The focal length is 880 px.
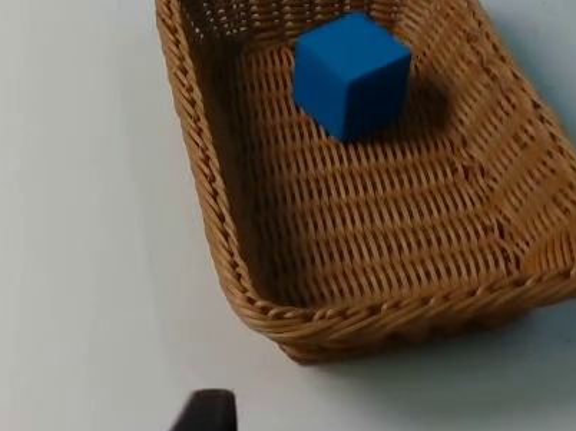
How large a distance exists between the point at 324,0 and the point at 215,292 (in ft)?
0.771

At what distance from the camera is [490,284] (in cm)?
41.1

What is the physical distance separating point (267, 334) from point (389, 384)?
87 millimetres

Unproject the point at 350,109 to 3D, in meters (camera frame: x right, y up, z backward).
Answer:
(0.037, 0.063, -0.524)

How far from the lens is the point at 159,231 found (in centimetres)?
50.8

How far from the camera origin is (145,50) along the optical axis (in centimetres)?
61.3

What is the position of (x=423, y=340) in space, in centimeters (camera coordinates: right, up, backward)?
(7.0, -6.5, -45.8)

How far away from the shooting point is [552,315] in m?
0.481

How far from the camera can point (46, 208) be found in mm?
516

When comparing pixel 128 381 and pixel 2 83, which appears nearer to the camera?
pixel 128 381

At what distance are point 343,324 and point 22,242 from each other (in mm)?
207

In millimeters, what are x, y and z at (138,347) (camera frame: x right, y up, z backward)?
(-78, -68, -457)

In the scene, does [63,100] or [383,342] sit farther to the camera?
[63,100]

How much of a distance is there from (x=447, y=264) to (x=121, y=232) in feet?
0.612

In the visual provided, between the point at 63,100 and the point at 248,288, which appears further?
the point at 63,100

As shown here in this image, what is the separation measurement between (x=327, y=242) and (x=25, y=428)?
0.187 metres

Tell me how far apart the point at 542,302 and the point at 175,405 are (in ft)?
0.602

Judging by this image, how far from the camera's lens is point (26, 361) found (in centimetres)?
45.0

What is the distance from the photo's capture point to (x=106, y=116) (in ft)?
1.863

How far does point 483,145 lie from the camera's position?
0.527 m

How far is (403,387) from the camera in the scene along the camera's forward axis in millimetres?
449
